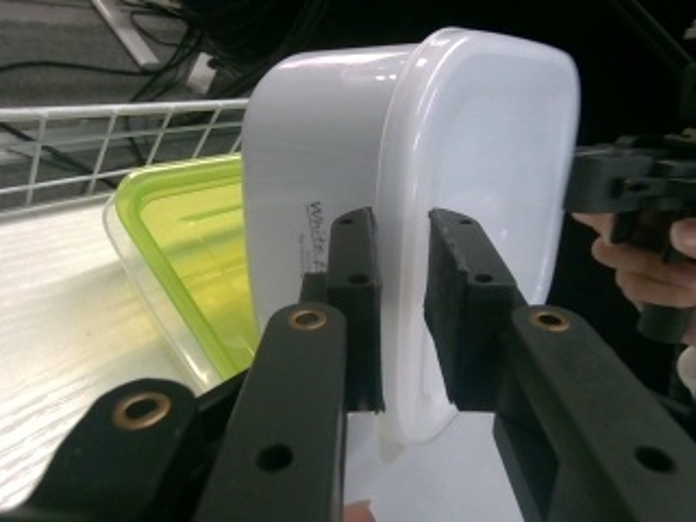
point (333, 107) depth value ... 127 mm
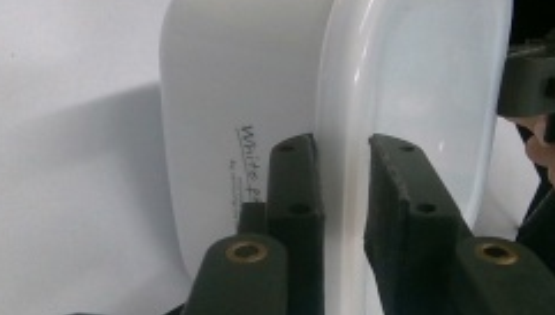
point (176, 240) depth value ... 166 mm
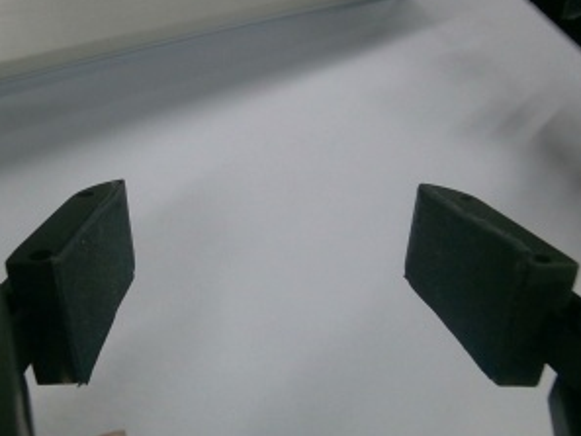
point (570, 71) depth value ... 477 mm
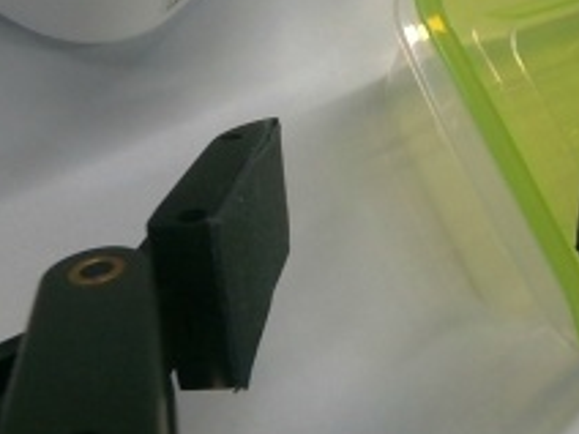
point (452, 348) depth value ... 157 mm
